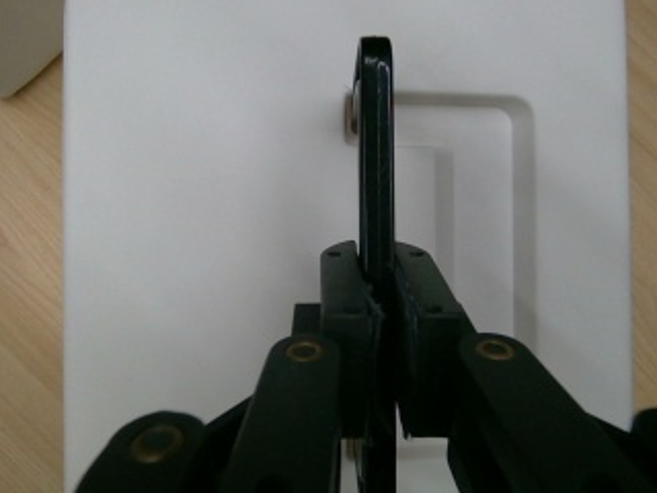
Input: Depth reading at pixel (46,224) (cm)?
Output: about 25.1 cm
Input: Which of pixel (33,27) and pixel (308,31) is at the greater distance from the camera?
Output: pixel (33,27)
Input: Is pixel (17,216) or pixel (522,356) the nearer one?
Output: pixel (522,356)
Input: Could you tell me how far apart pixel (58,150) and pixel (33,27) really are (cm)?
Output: about 6.4 cm
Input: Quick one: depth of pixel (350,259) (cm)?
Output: about 10.8 cm
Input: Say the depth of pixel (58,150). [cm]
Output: about 25.5 cm
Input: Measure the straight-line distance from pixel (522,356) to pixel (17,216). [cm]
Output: about 27.6 cm
